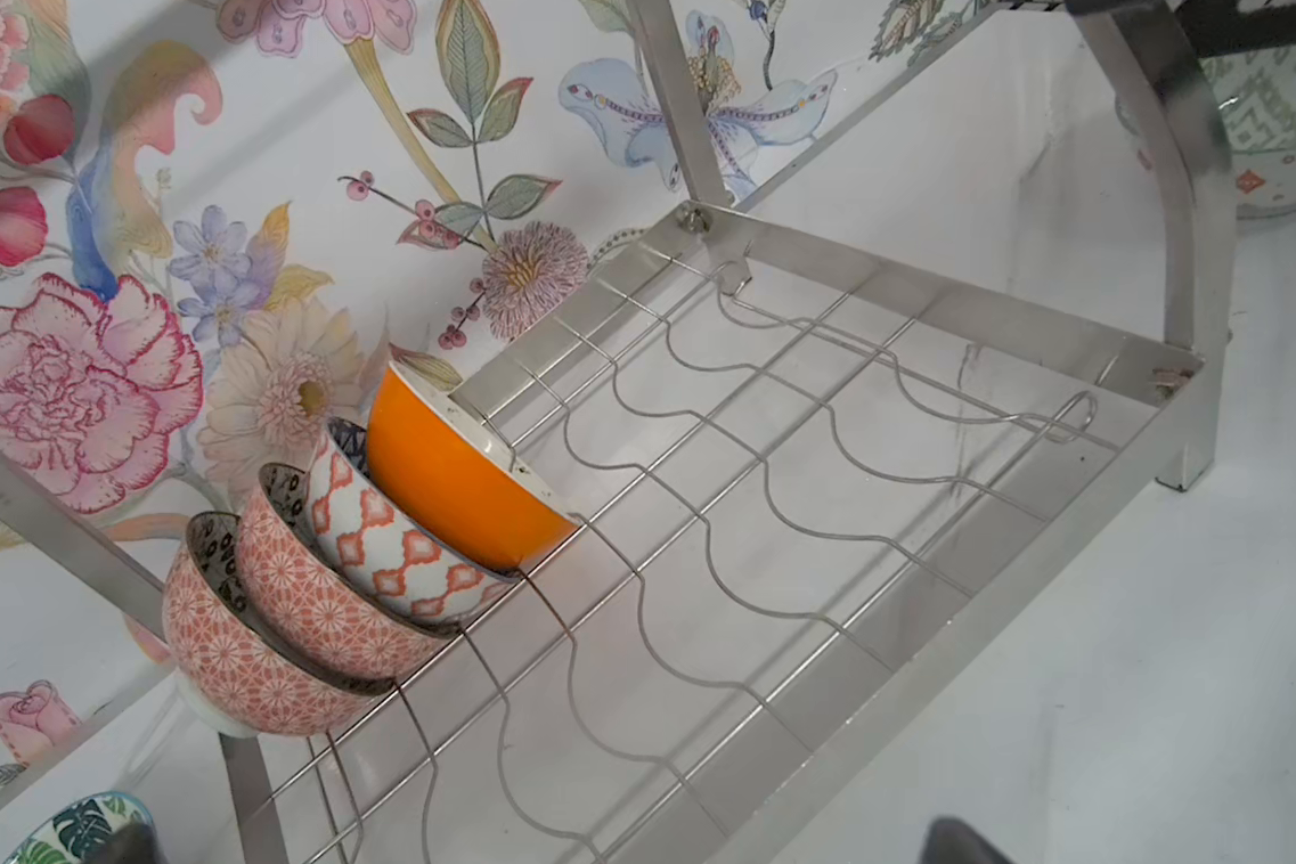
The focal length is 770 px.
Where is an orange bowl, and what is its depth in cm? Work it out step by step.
Position in the image: (451, 475)
Endpoints: (373, 408), (545, 553)
Size in pixels = √((545 - 373)² + (553 - 408)²) = 225 px
Physical size ≈ 9.2 cm
Depth = focal length · physical size / size in pixels = 770 · 9.2 / 225 = 31.5 cm
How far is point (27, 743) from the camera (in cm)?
53.6
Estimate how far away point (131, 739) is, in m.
0.48
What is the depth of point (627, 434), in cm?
45.3
